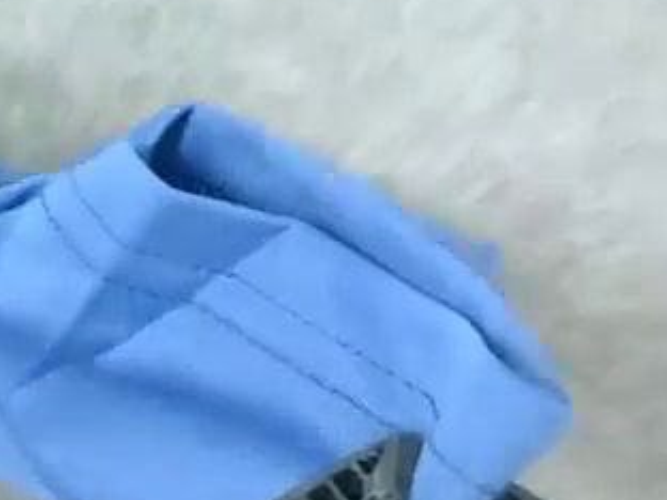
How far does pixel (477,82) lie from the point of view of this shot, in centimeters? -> 38.5 centimeters
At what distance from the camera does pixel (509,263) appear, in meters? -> 0.367 meters
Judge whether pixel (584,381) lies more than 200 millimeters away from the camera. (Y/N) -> Y
